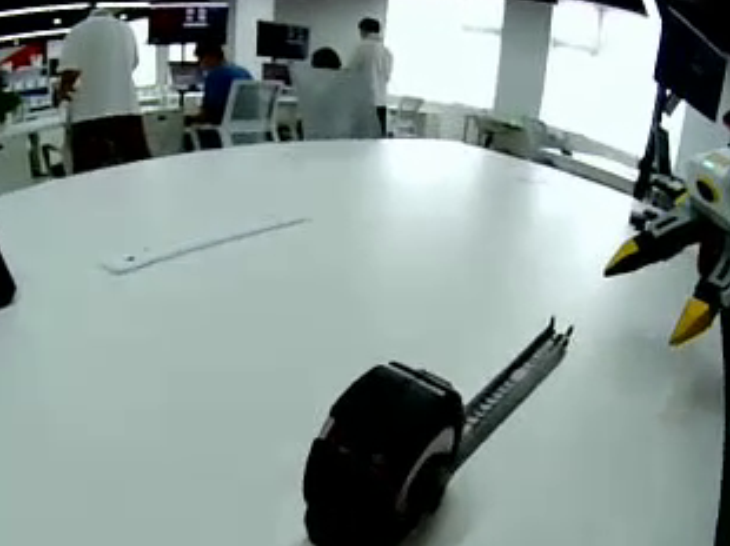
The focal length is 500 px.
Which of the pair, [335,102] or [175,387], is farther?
[335,102]

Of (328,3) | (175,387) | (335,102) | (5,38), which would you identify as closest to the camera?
(175,387)

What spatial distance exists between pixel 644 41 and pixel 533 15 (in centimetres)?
129.4

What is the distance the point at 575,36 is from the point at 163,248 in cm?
572.8

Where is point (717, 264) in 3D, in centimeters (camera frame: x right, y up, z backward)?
(33.8, 3.1, -39.7)

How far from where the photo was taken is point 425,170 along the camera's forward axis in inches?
44.78

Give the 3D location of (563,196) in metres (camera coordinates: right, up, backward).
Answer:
(0.483, 0.207, -1.153)

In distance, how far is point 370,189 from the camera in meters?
0.897

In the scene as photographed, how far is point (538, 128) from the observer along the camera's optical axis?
475.9cm

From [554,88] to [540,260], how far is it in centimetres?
530.9

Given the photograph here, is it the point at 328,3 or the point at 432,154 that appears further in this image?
the point at 328,3

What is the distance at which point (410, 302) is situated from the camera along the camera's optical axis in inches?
18.80

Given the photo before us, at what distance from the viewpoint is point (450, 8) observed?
18.598 feet

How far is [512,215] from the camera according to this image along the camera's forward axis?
2.852ft

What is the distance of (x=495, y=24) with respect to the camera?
5346mm

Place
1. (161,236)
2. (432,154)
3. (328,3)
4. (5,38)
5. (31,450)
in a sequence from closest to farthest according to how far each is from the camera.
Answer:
(31,450)
(161,236)
(432,154)
(5,38)
(328,3)

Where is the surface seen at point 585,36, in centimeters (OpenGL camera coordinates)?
(244.3, 279.1, -479.3)

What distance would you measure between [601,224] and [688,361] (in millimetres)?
551

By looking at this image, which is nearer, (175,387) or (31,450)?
(31,450)

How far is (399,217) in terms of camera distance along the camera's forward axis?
2.453ft

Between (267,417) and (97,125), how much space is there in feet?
9.408

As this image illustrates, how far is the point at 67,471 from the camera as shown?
0.233m

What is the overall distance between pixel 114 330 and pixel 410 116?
18.028 ft
